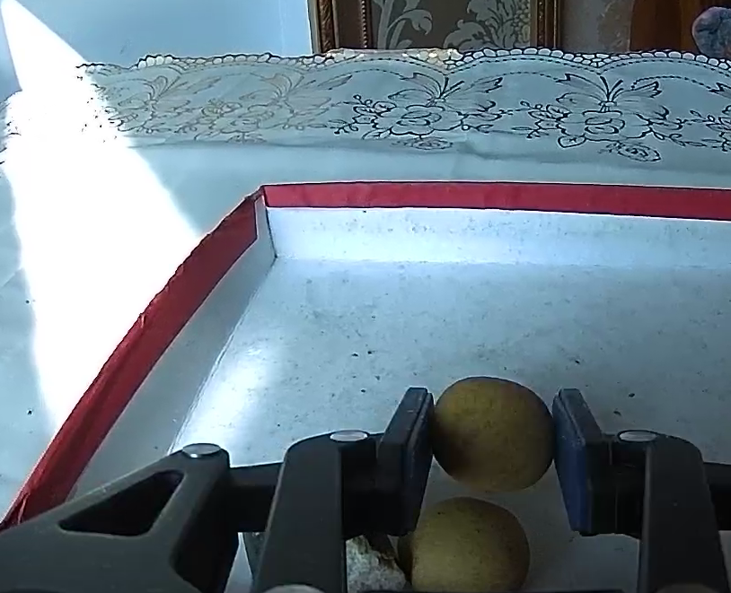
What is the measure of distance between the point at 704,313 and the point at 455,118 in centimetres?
24.0

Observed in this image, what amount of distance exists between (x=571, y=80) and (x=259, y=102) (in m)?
0.235

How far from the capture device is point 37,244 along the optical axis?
0.329m

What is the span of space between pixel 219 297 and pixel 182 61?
42.3 cm

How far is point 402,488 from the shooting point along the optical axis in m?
0.110

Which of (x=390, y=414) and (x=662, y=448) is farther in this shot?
(x=390, y=414)

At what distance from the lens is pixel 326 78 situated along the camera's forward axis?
515mm

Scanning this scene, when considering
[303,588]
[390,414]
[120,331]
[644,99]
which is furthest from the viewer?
[644,99]

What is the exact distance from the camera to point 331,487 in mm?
91

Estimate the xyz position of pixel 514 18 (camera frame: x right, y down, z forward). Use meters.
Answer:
(0.209, -0.408, 0.909)

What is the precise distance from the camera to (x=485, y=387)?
0.473ft

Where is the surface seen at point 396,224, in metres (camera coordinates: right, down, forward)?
(0.012, -0.029, 0.271)

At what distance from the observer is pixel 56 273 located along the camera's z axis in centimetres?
30.2

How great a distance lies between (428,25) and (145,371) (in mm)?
769

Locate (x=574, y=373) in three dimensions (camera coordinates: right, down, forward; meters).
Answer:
(0.068, 0.026, 0.213)

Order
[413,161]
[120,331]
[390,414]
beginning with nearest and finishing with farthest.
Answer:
[390,414], [120,331], [413,161]

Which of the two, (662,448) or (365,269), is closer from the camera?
(662,448)

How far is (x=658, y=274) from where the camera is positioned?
248mm

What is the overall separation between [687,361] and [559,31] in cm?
95.5

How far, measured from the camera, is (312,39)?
782 mm

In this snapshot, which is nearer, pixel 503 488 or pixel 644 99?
pixel 503 488

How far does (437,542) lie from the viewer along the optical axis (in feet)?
0.467

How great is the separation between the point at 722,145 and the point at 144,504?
38.3cm
